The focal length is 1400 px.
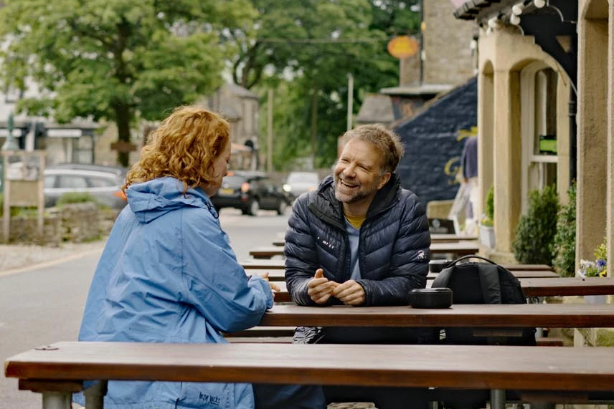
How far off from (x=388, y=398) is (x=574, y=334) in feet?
13.5

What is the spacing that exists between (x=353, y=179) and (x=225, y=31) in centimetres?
5988

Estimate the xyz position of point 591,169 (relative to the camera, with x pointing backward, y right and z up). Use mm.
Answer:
(-10612, 2117, 265)

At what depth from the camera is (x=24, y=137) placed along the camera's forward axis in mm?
44916

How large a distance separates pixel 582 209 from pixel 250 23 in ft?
151

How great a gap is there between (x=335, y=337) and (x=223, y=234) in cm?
130

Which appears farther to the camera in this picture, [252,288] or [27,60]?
[27,60]

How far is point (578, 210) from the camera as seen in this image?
426 inches

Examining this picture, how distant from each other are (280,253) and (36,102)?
4118 centimetres

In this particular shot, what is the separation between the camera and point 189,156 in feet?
17.1

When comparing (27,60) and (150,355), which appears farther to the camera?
(27,60)

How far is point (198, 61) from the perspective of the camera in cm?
5100

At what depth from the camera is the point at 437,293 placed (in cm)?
598

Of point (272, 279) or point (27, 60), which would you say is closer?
point (272, 279)

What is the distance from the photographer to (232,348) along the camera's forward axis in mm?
4831

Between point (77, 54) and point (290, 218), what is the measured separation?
45.6m

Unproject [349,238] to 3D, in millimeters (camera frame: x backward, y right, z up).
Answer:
(-6309, 190, -150)

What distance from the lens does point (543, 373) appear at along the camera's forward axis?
4220mm

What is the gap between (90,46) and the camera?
167ft

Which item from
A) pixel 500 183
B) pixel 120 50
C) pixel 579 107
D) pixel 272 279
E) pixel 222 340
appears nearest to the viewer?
pixel 222 340

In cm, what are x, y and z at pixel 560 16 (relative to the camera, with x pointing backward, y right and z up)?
(-1115, 199, 148)

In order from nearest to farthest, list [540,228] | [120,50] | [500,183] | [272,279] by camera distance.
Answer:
[272,279]
[540,228]
[500,183]
[120,50]

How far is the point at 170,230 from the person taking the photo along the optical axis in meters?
5.07
